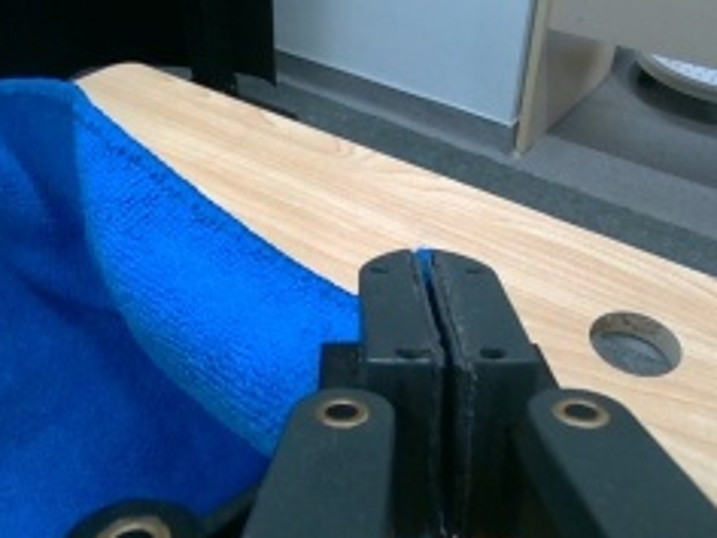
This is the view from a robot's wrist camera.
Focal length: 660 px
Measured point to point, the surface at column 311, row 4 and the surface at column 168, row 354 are 1.838 m apart.
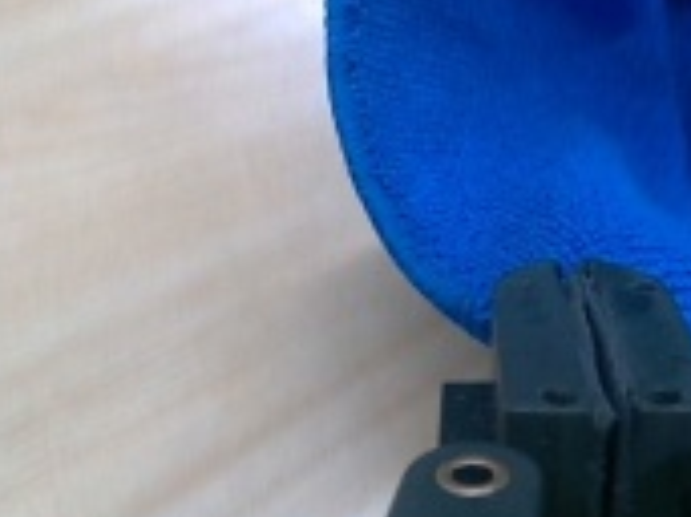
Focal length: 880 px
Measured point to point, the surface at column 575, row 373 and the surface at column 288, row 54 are 0.161 m apart.
